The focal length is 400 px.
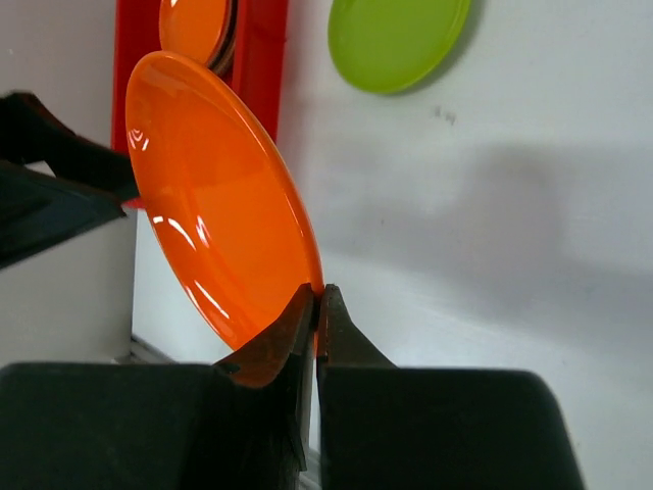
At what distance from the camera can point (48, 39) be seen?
612 mm

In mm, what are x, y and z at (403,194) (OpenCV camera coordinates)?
(65, -46, 387)

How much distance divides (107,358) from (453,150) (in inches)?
29.23

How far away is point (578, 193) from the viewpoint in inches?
11.72

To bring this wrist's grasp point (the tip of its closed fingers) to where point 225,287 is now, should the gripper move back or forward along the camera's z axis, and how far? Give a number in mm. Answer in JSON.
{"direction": "forward", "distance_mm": 68}

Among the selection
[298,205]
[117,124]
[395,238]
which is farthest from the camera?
[117,124]

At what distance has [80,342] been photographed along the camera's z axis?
2.357 ft

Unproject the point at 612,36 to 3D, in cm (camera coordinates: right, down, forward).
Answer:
(19.7, -14.6, 28.2)

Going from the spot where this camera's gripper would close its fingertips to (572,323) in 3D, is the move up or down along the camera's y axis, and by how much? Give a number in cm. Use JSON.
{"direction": "down", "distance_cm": 4.3}

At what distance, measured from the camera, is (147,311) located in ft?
2.27

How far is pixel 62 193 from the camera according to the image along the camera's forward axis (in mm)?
210

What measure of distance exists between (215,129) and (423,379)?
164mm

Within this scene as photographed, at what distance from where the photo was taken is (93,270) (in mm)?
715

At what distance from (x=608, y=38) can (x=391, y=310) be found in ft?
0.92

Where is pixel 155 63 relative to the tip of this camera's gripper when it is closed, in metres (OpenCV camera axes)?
(-0.067, -0.091, 0.011)

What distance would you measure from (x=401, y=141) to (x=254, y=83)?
0.18 metres

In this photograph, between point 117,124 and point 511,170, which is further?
point 117,124

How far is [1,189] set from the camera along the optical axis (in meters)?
0.20

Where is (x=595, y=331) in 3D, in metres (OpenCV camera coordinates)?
(0.193, 0.066, 0.294)

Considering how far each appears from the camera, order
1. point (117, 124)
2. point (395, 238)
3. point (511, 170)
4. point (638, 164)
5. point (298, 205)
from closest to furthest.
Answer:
point (298, 205) → point (638, 164) → point (511, 170) → point (395, 238) → point (117, 124)

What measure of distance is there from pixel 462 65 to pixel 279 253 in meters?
0.27

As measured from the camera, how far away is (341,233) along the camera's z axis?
1.424ft

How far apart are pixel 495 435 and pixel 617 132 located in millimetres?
328

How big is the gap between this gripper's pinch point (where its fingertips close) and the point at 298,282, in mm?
27

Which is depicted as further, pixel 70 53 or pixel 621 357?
pixel 70 53

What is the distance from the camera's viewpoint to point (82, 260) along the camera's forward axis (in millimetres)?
698

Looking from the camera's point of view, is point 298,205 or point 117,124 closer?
point 298,205
